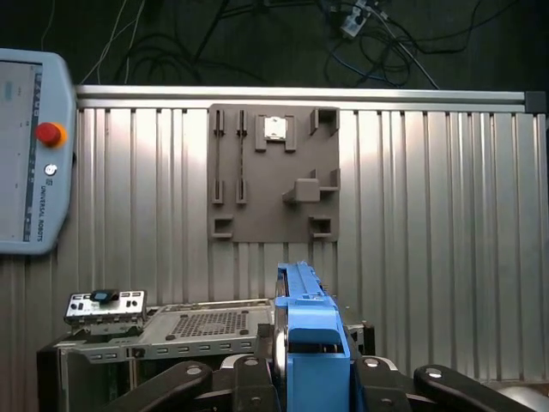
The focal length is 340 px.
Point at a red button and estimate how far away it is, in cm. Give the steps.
Pixel: (48, 134)
Opposite edges: (40, 141), (55, 126)
Span in pixels = sqrt((55 - 40)**2 + (141 - 126)**2) = 21 px
True span ~ 2.9 cm
Distance from the camera = focal length * true span / span in pixels = 340 * 2.9 / 21 = 47.0 cm
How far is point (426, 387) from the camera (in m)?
0.103
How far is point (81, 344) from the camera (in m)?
0.366
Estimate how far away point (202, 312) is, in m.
0.469
